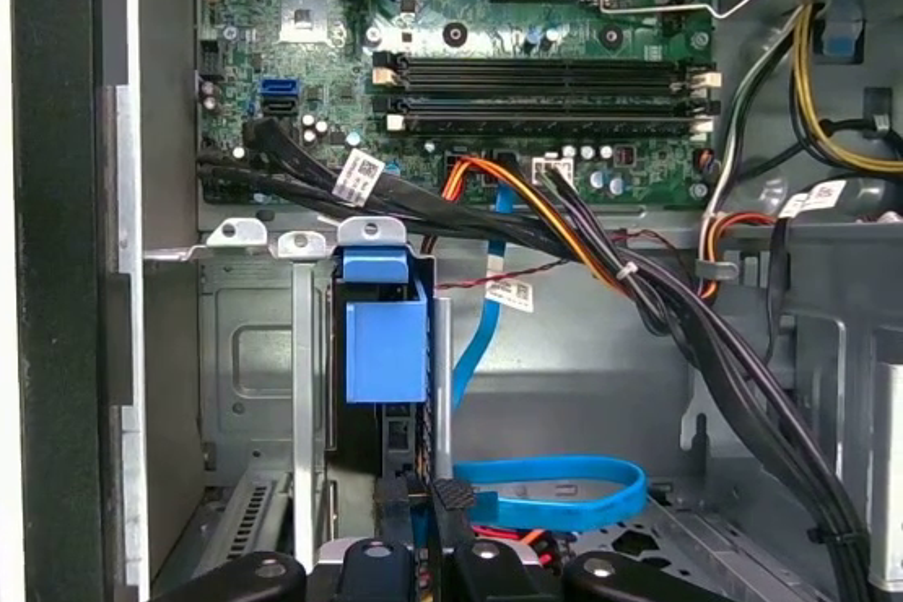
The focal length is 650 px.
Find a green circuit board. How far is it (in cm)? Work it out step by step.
Pixel: (279, 20)
Edges: (199, 34), (711, 34)
Size in the image = 711 - 199 = 512 px
Real size ≈ 24.4 cm
Distance from the camera = focal length · real size / size in the image = 650 · 24.4 / 512 = 31.0 cm
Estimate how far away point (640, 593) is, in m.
0.098
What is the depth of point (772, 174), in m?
0.320
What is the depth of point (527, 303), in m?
0.268
